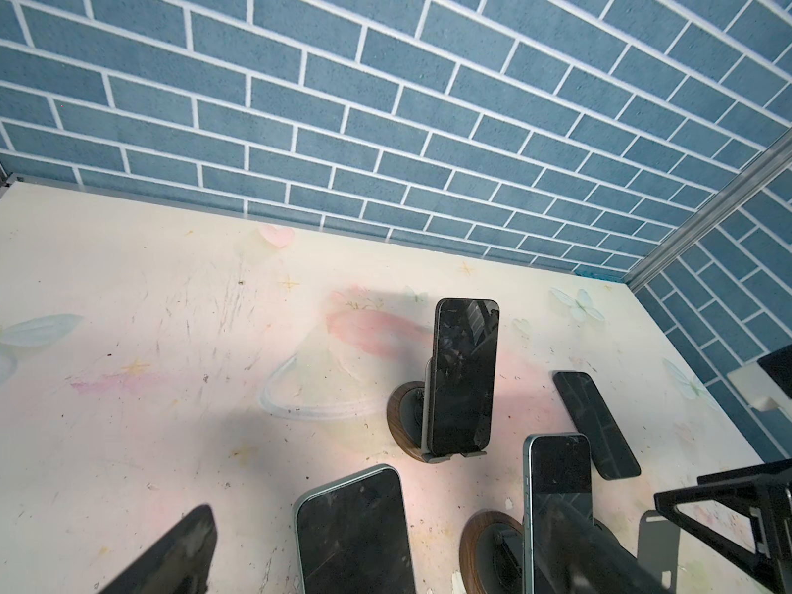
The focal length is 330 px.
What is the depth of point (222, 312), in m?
0.40
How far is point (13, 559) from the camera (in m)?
0.23
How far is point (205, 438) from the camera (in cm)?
31.7
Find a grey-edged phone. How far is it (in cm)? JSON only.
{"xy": [457, 401], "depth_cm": 33.6}
